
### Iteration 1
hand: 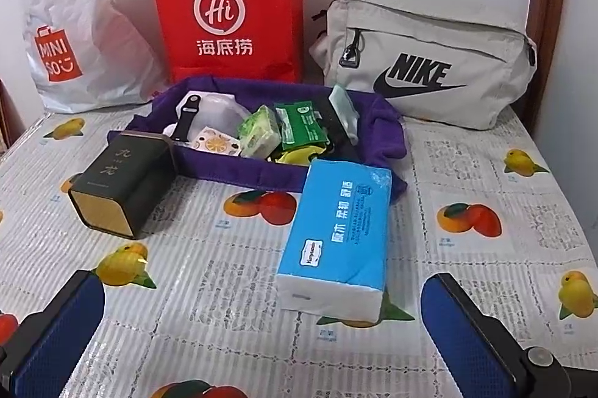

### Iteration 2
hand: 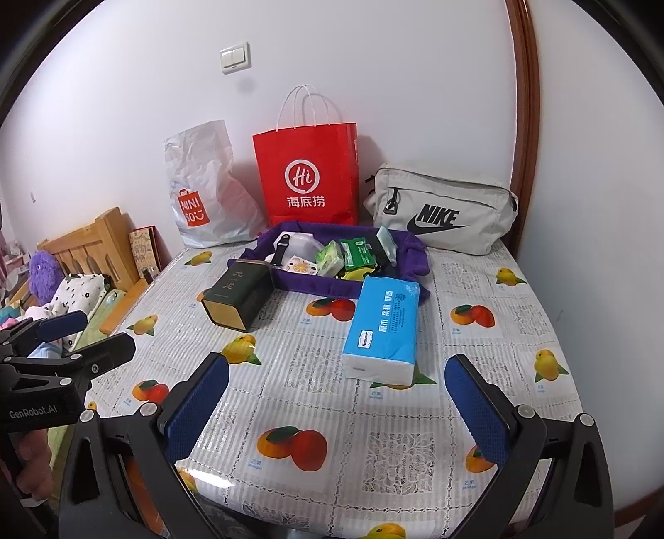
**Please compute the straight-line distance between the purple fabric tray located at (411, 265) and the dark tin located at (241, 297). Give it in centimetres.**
about 30.1 centimetres


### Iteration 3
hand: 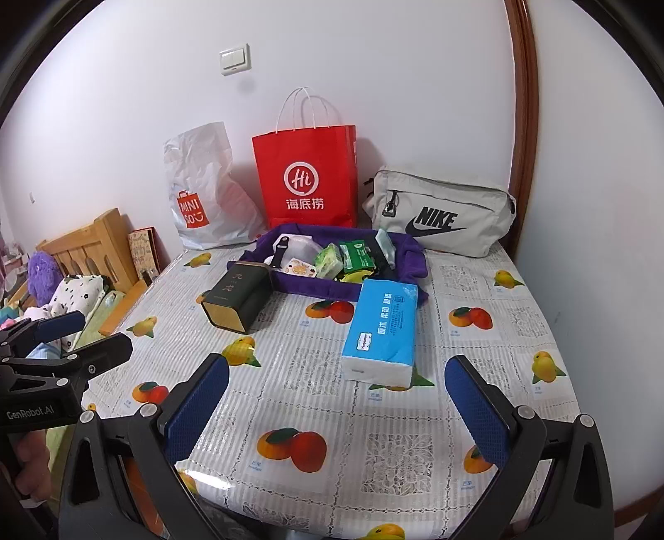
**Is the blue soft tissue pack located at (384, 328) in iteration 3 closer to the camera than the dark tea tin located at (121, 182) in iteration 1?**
yes

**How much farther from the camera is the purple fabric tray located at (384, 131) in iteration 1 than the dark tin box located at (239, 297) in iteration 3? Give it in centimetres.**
9.2 centimetres

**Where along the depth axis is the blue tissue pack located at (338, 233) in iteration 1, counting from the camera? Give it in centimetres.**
about 31.5 centimetres

